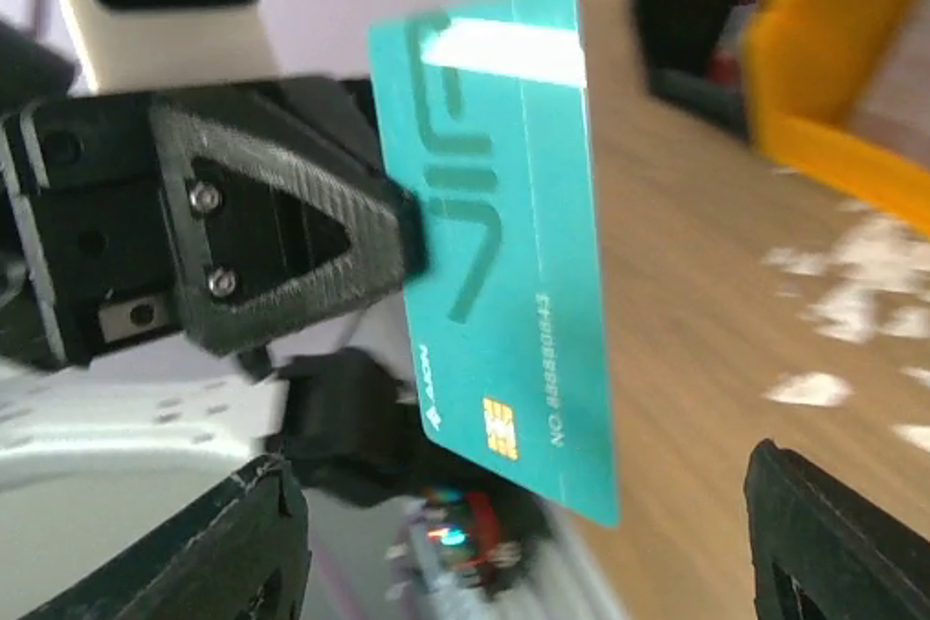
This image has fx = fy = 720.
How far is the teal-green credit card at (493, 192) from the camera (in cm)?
12.3
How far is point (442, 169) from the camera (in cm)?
12.7
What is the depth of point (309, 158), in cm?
14.6
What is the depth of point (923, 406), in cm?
28.9
